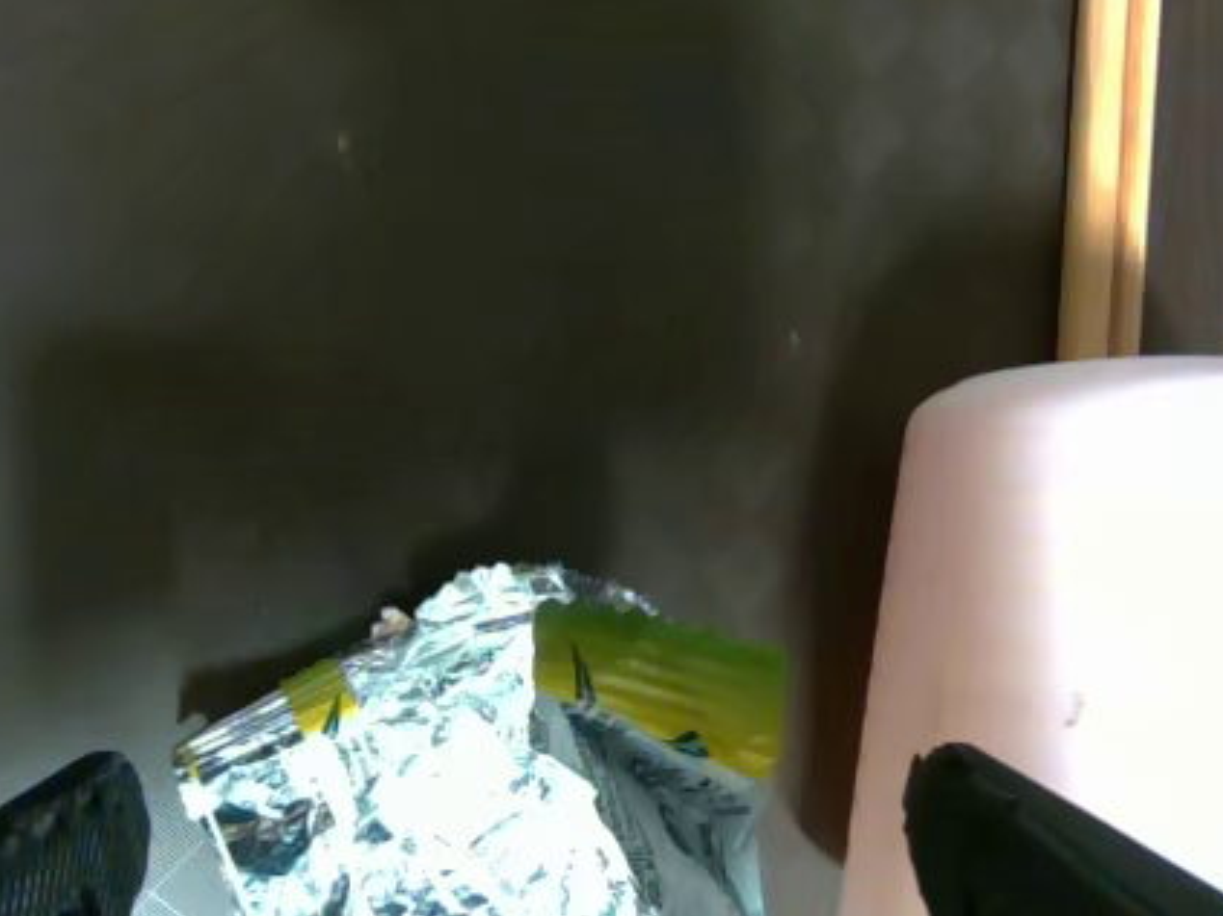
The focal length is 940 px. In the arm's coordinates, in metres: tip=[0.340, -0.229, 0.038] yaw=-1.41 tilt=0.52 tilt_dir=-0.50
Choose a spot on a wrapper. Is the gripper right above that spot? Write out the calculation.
Wrapper: at (466, 755)
Going straight down, the gripper lands at: (440, 703)
Error right in the picture ≈ 0.004 m
Error up in the picture ≈ -0.008 m
Picture right, in the arm's axes = (cos(yaw), sin(yaw)) = (cos(-1.41), sin(-1.41)) = (0.160, -0.987)
Picture up, in the arm's axes = (-sin(yaw), cos(yaw)) = (0.987, 0.160)
Move = error right * picture right + error up * picture up = 0.004 * (0.160, -0.987) + (-0.008) * (0.987, 0.160) = (-0.007, -0.005) m
Goal = tip + move = (0.340, -0.229) + (-0.007, -0.005) = (0.333, -0.234) m
Distance to move = sqrt((-0.007)^2 + (-0.005)^2) = 0.009 m
Lined up (within 0.02 m)? 0.009 < 0.02, so yes
